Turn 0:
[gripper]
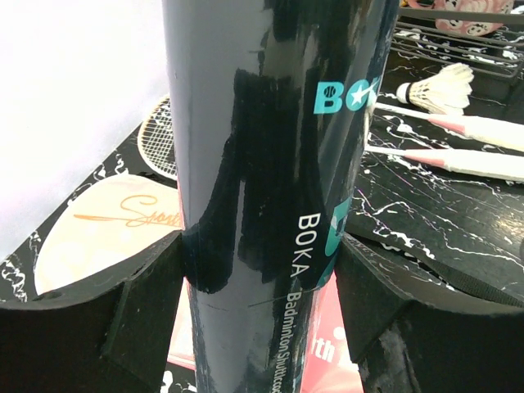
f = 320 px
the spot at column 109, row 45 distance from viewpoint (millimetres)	537
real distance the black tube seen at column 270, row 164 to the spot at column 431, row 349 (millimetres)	58
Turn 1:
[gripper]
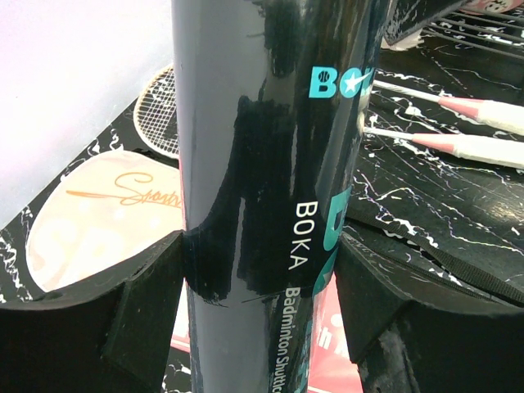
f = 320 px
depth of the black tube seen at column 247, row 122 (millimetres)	90
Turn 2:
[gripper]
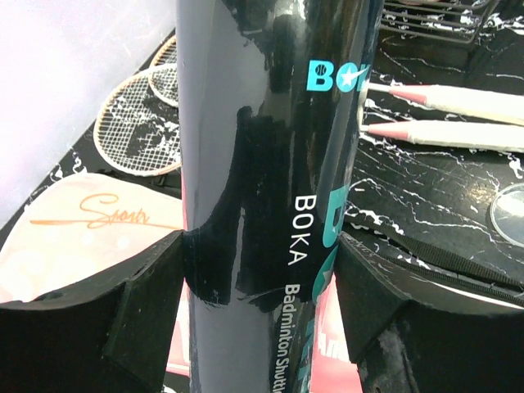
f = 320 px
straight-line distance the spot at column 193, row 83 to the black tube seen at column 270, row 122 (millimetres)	27
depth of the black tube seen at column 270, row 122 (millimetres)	90
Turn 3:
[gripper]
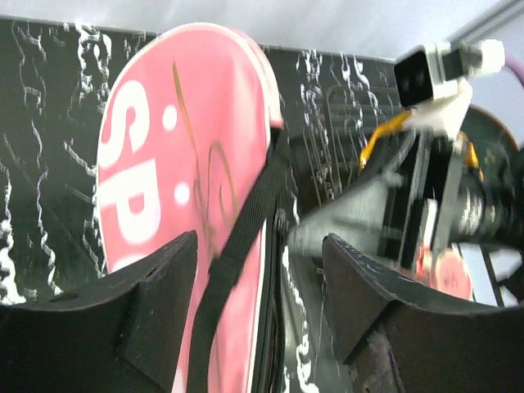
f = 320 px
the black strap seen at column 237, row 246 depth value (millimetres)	224
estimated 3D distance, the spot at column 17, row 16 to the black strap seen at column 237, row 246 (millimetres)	393
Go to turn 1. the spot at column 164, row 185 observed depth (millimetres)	471
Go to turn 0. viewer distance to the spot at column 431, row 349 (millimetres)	64
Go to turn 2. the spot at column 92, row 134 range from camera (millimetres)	588
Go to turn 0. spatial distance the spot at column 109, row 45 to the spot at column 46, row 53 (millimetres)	97
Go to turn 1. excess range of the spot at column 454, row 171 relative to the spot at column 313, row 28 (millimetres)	274
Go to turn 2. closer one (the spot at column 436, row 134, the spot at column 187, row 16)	spot at column 187, row 16
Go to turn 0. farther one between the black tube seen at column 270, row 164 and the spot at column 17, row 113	spot at column 17, row 113
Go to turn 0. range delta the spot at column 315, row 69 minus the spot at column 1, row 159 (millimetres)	-431
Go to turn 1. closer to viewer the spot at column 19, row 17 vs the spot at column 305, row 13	spot at column 305, row 13
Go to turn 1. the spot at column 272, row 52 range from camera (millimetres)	81
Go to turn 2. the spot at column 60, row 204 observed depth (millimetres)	500
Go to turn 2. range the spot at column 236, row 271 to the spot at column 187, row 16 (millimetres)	81
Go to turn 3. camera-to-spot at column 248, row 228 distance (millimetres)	222
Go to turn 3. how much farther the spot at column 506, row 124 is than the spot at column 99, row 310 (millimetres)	533
